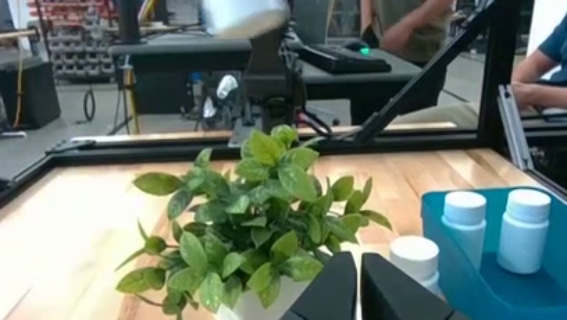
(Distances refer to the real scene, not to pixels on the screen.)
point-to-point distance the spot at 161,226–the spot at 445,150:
48.6 cm
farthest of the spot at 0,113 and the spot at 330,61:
the spot at 0,113
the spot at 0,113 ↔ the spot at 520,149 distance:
389.4 cm
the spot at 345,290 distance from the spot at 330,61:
110.9 cm
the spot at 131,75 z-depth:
120.7 cm
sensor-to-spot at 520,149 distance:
69.9 cm
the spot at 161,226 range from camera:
55.6 cm
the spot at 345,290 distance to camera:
8.1 cm
